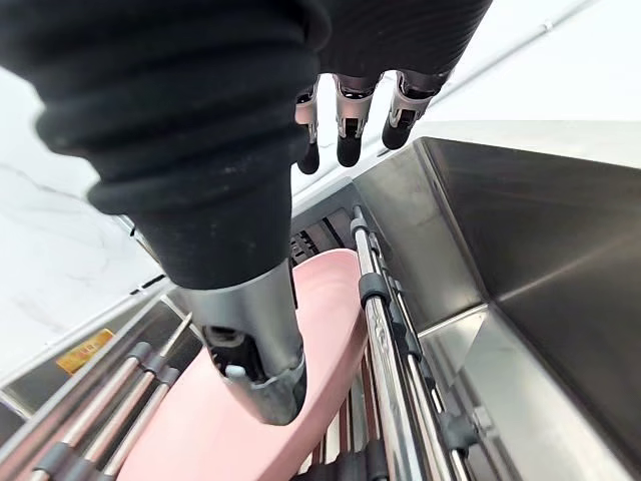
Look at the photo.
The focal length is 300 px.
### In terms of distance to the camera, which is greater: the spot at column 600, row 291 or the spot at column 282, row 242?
The spot at column 600, row 291.

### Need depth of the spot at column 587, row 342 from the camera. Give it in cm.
11.9 centimetres.

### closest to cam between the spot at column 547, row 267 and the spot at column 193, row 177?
The spot at column 193, row 177.

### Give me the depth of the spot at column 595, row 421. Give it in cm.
15.1 centimetres.

